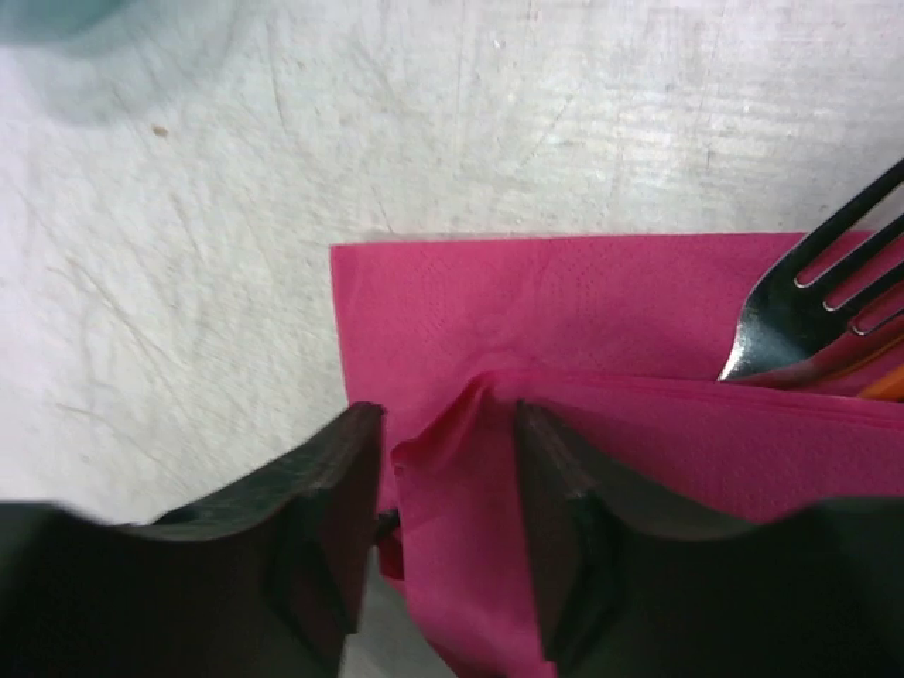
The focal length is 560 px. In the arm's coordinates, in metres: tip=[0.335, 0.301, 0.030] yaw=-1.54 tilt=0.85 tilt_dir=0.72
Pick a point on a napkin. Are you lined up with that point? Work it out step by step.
Napkin: at (603, 331)
Where the gripper would land if lowered straight down: (454, 399)
Gap right in the picture ≈ 0.037 m
Gap up in the picture ≈ 0.023 m
Picture right, in the arm's axes = (cos(yaw), sin(yaw)) = (cos(-1.54), sin(-1.54)) = (0.031, -1.000)
Picture up, in the arm's axes = (-sin(yaw), cos(yaw)) = (1.000, 0.031)
Move = gap right × picture right + gap up × picture up = 0.037 × (0.031, -1.000) + 0.023 × (1.000, 0.031) = (0.024, -0.036) m
New position = tip + move = (0.335, 0.301) + (0.024, -0.036) = (0.359, 0.265) m
Distance to move = √(0.024² + (-0.036)²) = 0.043 m
Lined up (within 0.02 m)? 0.043 ≥ 0.02, so no
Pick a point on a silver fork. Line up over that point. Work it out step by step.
Silver fork: at (795, 338)
Where the gripper would land if lowered straight down: (454, 399)
Gap right in the picture ≈ 0.078 m
Gap up in the picture ≈ 0.027 m
Picture right, in the arm's axes = (cos(yaw), sin(yaw)) = (cos(-1.54), sin(-1.54)) = (0.031, -1.000)
Picture up, in the arm's axes = (-sin(yaw), cos(yaw)) = (1.000, 0.031)
Move = gap right × picture right + gap up × picture up = 0.078 × (0.031, -1.000) + 0.027 × (1.000, 0.031) = (0.029, -0.077) m
New position = tip + move = (0.335, 0.301) + (0.029, -0.077) = (0.364, 0.224) m
Distance to move = √(0.029² + (-0.077)²) = 0.082 m
Lined up before the move (within 0.02 m)? 0.082 ≥ 0.02, so no
